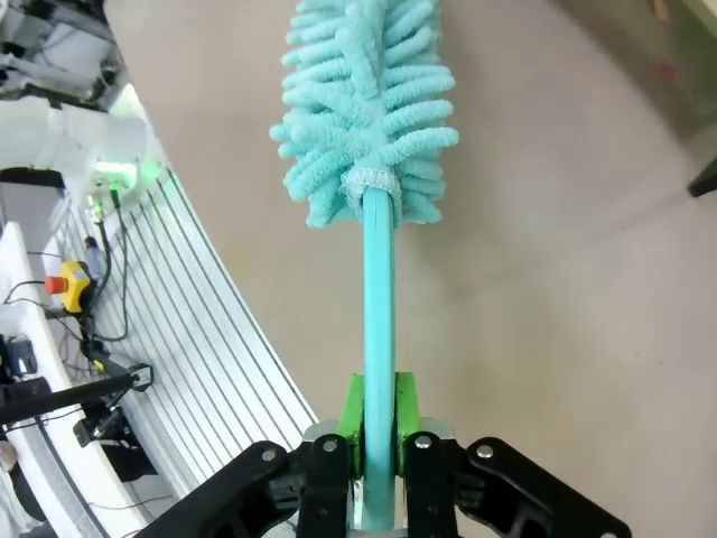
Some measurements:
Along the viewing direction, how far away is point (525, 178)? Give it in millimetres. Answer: 299 mm
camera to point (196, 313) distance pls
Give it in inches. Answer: 24 in
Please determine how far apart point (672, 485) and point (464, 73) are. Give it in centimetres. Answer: 42 cm
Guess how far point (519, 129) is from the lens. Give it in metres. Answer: 0.30 m
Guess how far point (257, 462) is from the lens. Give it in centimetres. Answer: 10 cm
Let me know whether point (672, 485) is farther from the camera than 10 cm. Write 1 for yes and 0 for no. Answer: 1
